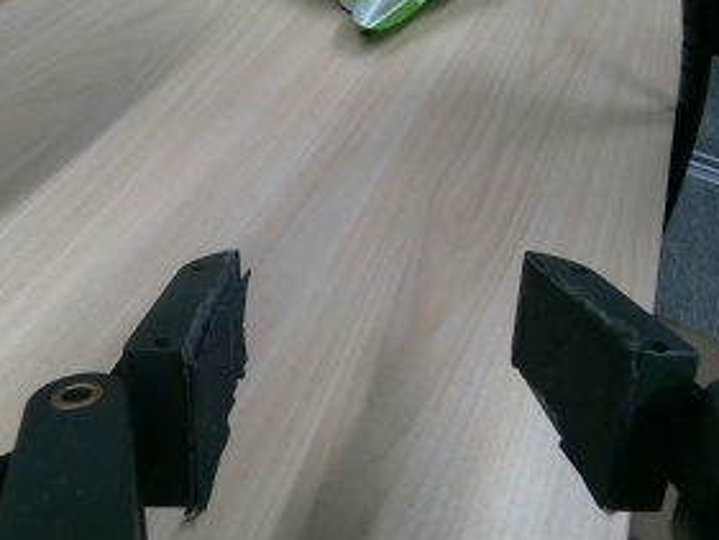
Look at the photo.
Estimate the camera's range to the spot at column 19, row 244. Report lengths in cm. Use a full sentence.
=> The spot at column 19, row 244 has a depth from the camera of 17.8 cm.
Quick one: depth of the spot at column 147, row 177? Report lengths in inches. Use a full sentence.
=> The spot at column 147, row 177 is at a depth of 7.9 in.
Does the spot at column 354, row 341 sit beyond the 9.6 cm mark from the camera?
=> yep
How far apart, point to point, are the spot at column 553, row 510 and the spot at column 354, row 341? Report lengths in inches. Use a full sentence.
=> The spot at column 553, row 510 and the spot at column 354, row 341 sit about 2.8 in from each other.
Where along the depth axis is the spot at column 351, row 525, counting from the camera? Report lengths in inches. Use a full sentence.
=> The camera sees the spot at column 351, row 525 at a depth of 5.6 in.
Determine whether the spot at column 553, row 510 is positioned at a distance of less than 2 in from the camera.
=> nope
